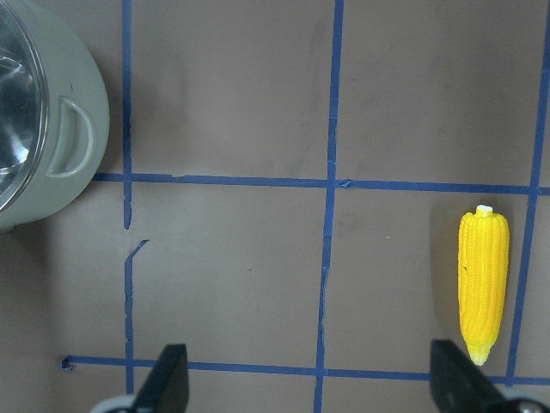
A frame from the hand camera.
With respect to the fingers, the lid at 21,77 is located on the left.
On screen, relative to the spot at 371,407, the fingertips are higher.
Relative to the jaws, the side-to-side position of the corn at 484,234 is 21 cm to the right.
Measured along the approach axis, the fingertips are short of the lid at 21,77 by 27 cm.
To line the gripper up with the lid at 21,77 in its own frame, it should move 28 cm to the left and 17 cm up.
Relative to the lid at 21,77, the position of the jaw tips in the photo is lower.
